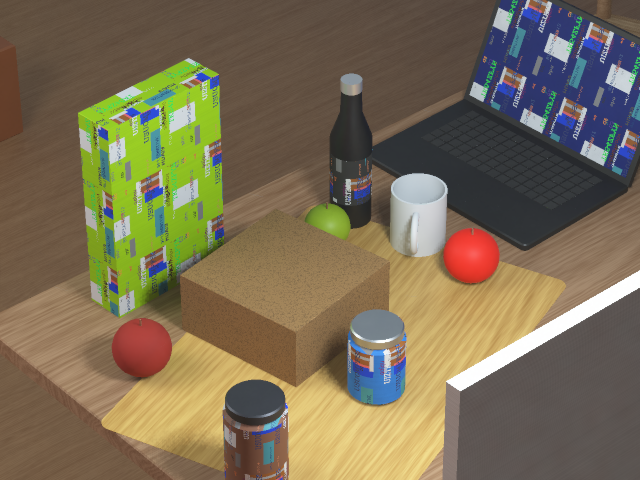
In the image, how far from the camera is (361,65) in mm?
5069

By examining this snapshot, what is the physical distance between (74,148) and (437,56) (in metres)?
0.868

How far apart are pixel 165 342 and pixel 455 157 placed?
25.30 inches

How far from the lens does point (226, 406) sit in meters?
2.717

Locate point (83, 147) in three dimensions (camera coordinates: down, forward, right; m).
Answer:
(-0.120, 2.954, -0.308)

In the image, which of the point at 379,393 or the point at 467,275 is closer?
the point at 379,393

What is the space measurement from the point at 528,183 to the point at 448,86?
5.585 ft

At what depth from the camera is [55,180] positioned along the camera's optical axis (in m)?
4.694

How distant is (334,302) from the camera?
2946 millimetres

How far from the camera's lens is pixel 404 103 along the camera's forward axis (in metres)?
4.938

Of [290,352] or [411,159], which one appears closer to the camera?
[290,352]

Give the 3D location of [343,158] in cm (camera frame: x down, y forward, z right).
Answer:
(-11.4, 317.4, 3.3)

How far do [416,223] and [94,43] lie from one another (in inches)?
85.34

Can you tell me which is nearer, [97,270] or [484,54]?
[97,270]

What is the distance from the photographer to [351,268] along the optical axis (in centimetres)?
300.6

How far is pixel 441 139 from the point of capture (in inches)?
134.29

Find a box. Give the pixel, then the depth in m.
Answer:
[282,295], 2.958 m

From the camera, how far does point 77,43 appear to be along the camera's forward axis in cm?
514.9
